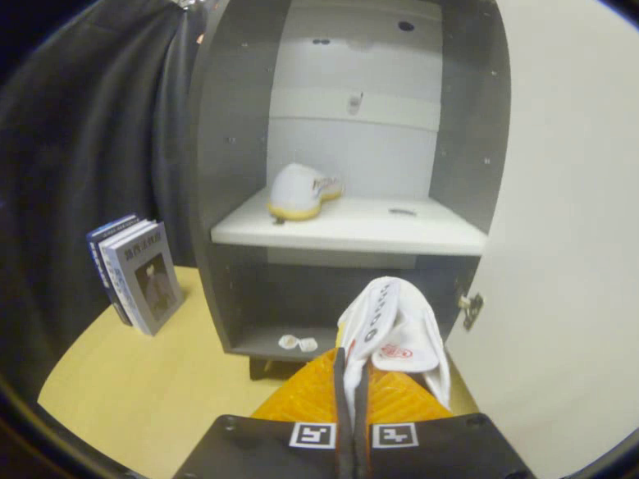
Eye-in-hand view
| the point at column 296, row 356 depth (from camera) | 0.339 meters |
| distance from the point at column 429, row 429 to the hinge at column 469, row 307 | 0.308 meters |
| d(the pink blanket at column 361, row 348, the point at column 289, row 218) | not visible |
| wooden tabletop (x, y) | column 151, row 384 |
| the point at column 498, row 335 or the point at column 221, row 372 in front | the point at column 498, row 335 |
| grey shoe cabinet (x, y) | column 233, row 105 |
